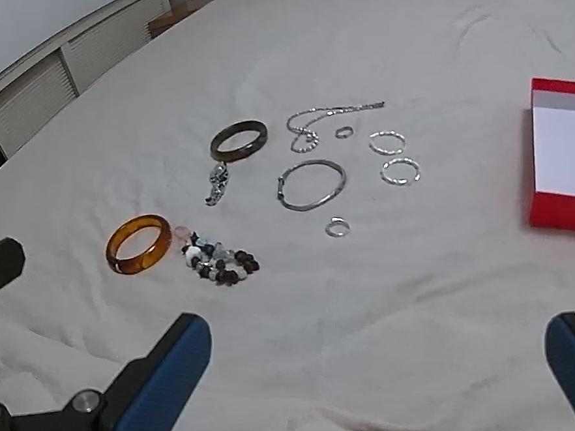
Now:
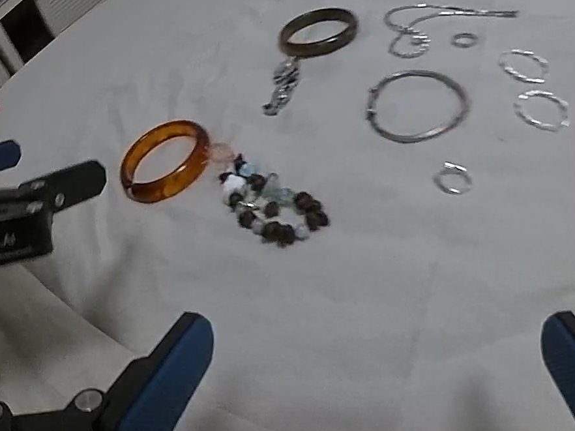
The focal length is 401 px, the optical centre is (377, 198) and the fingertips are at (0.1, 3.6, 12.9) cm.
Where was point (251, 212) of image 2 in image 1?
[207, 268]
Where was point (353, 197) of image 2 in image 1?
[274, 250]
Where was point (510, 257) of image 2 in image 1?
[380, 269]
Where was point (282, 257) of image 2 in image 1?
[231, 292]
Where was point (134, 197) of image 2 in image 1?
[120, 271]
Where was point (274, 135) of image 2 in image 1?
[217, 219]
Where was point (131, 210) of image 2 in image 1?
[120, 280]
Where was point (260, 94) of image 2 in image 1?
[202, 191]
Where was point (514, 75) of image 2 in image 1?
[380, 152]
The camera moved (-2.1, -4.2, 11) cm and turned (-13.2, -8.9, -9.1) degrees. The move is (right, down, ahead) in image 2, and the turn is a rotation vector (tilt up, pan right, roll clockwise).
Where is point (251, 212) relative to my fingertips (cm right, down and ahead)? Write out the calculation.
Match in image 1: (207, 268)
Lens distortion: too large to triangulate
Depth ≈ 22.2 cm
Right of the camera ≈ -7.2 cm
Down from the camera ≈ 0.8 cm
From the fingertips = (right, down, depth) - fingertips = (-7.2, 0.8, 22.2) - (0.1, 3.6, 12.9) = (-7.3, -2.8, 9.3) cm
If I closed now, would that point be between the fingertips? no
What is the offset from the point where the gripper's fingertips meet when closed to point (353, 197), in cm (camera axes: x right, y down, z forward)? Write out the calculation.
Match in image 1: (274, 250)
Lens distortion: small
Without the rotation = (274, 250) rotated by (13.2, 8.9, 9.1) degrees = (339, 146)
Disparity in y = 146 - 197 = -51 px
Pixels from centre = 146 - 198 = -52 px
Depth = (focal length × move down - pixels from centre × move ahead) / disparity = (401 × (-4.2) - (-52) × 11) / (-51) = (-1684.2 - (-572)) / (-51) = -1112.2 / (-51) = 21.8 cm
Right of the camera = (x - centre x) × depth / focal length = (353 - 377) × 21.8 / 401 = -1.3 cm
Down from the camera = (y - centre y) × depth / focal length = (197 - 198) × 21.8 / 401 = -0.1 cm
From the fingertips = (right, down, depth) - fingertips = (-1.3, -0.1, 21.8) - (0.1, 3.6, 12.9) = (-1.4, -3.7, 8.9) cm
If I closed now, would that point be between the fingertips? no
